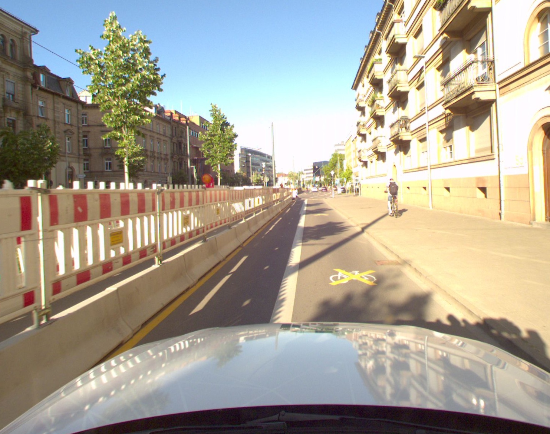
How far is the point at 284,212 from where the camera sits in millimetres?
22151

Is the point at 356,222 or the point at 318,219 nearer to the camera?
the point at 356,222

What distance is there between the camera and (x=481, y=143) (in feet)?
43.7

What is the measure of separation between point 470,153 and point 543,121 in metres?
4.75

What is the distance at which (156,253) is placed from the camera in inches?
202

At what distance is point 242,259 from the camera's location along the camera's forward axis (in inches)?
319

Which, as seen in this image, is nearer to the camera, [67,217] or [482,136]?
[67,217]

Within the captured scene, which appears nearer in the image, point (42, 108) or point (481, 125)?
point (481, 125)

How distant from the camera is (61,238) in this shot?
323cm

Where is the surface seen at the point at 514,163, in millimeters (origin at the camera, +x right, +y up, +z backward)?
(7747, 1691, -10854)

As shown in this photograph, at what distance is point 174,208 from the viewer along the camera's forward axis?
19.0ft

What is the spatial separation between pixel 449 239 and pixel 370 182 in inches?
1268

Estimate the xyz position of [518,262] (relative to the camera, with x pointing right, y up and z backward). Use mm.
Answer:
(4269, -788, -6022)

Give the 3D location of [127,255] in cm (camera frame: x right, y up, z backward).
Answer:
(-167, -42, -434)

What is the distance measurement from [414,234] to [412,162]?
1383 centimetres

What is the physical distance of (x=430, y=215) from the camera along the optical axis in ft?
49.5

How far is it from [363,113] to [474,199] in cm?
3135

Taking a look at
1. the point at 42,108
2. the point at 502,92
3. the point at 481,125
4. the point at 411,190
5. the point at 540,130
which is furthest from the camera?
the point at 42,108

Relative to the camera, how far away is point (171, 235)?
18.7 ft

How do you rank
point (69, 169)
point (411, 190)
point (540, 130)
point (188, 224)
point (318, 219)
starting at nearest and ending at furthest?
point (188, 224), point (540, 130), point (318, 219), point (411, 190), point (69, 169)

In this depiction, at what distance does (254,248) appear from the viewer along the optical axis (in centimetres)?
942

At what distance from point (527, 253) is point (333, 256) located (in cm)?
387

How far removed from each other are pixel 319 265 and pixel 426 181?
1517cm
